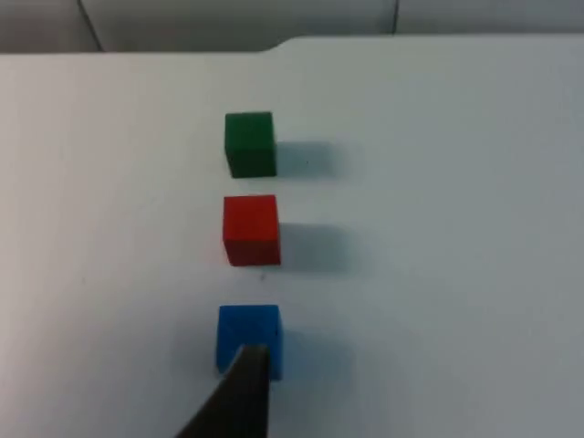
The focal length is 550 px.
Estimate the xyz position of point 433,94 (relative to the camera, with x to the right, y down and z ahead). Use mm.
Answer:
(168, -166, 658)

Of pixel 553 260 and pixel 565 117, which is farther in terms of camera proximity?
pixel 565 117

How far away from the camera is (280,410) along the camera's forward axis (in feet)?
1.50

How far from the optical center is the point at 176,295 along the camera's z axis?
521 mm

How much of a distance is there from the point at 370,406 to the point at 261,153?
26.5 cm

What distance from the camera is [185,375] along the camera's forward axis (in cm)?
47.8

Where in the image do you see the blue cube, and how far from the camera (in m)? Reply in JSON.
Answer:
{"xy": [248, 331], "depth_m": 0.443}

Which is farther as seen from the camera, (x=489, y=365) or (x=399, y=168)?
(x=399, y=168)

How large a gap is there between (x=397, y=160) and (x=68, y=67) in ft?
1.41

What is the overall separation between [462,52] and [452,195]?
230mm

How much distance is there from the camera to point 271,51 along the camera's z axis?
71.1cm

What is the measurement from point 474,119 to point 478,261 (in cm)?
19.0

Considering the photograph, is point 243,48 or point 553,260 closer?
point 553,260

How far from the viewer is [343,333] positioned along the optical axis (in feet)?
1.62

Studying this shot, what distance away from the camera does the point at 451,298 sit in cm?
50.8

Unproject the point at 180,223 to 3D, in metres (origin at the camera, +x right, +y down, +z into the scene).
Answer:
(-0.113, -0.012, 0.567)

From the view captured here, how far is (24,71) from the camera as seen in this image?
2.319 ft

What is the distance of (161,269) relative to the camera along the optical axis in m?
0.54
